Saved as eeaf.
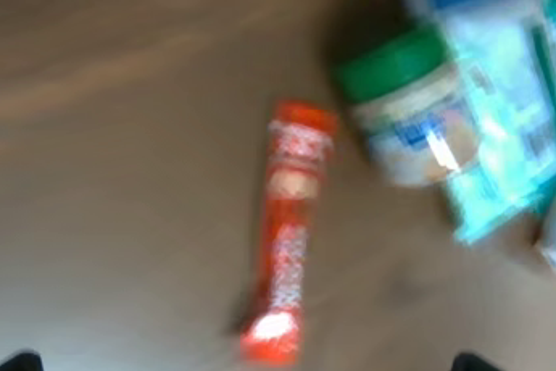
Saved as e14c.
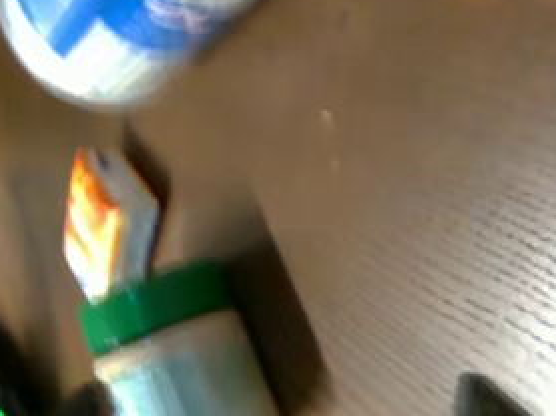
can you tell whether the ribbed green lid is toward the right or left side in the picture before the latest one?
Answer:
Right
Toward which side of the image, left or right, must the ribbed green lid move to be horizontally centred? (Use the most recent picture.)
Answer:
Right
